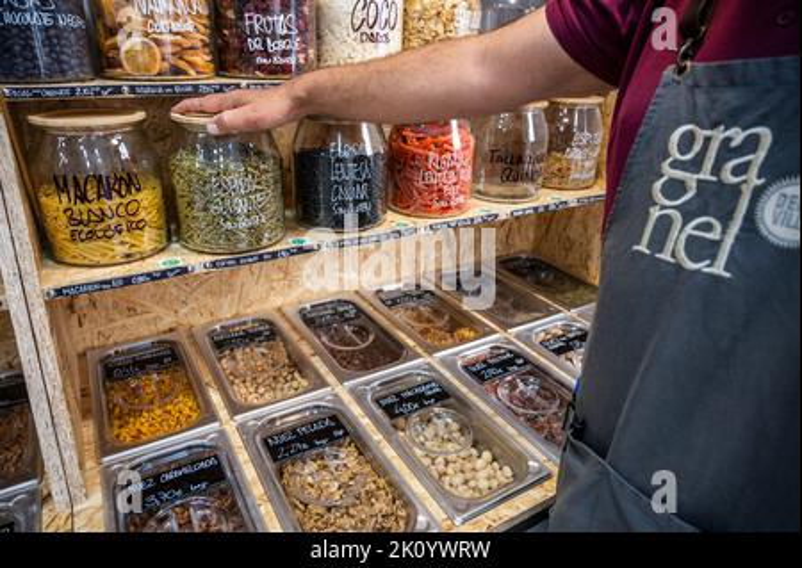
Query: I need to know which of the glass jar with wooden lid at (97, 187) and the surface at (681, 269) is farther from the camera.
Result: glass jar with wooden lid at (97, 187)
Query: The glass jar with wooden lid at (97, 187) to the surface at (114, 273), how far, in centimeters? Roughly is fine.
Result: 13
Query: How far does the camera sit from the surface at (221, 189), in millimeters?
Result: 1021
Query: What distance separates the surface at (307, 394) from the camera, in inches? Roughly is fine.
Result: 52
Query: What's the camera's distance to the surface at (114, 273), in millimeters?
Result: 984
